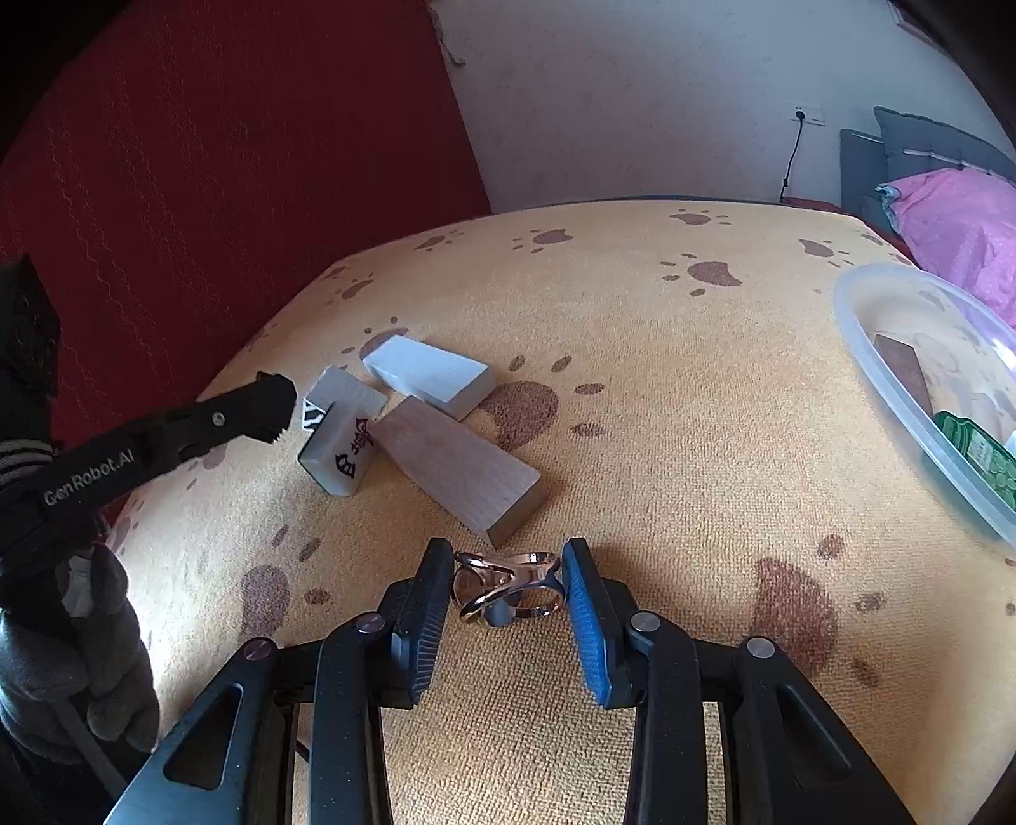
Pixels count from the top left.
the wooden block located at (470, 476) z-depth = 6 inches
